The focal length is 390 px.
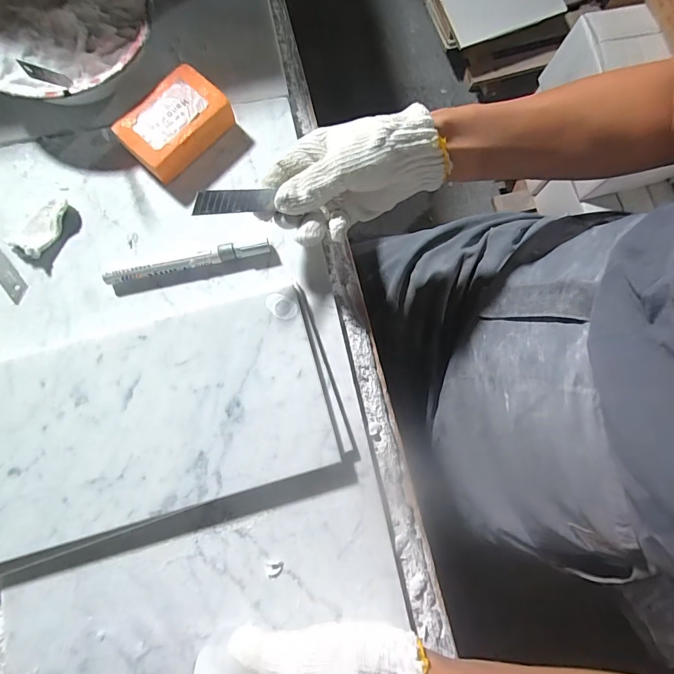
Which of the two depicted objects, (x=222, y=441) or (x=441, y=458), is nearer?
(x=222, y=441)

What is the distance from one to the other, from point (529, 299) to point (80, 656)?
452 millimetres

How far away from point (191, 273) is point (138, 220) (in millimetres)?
75

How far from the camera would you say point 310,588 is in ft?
1.009

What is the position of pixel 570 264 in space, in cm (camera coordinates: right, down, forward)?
(18.9, -5.9, 31.8)

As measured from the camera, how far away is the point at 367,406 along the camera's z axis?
1.139 feet

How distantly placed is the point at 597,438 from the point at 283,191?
0.287 meters

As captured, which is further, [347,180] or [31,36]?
[31,36]

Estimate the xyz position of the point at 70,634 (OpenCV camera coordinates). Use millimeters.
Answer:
(-206, 229, 302)

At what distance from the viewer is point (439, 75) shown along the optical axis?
1347 mm

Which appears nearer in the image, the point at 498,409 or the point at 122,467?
the point at 122,467

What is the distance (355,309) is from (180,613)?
0.286 m

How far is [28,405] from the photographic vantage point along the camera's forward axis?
31.2 centimetres

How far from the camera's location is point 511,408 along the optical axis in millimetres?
330

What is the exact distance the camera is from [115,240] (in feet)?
1.178

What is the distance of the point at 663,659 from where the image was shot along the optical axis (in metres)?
0.451

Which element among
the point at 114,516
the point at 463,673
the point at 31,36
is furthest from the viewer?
the point at 31,36

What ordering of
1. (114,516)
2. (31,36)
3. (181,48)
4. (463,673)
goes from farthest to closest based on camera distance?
(181,48), (31,36), (114,516), (463,673)

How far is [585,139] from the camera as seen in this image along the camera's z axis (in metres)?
0.294

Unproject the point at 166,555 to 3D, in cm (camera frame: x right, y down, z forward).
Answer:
(-13.5, 17.4, 31.2)

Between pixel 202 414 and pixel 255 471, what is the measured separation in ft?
0.201

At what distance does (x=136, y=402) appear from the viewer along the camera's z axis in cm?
31.2

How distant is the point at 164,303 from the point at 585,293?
343 mm
